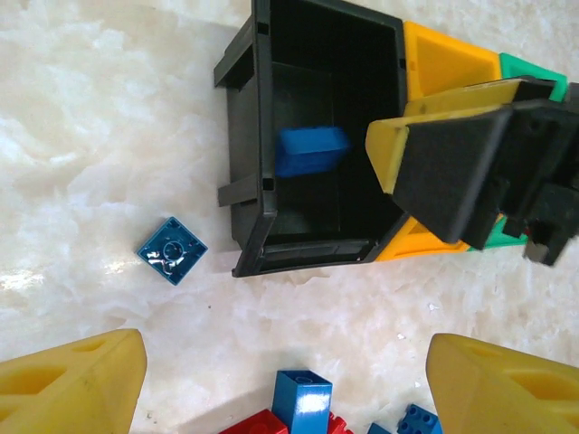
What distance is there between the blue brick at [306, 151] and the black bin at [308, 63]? 9.9cm
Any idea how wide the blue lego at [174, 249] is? 3.2cm
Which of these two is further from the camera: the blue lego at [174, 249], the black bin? the black bin
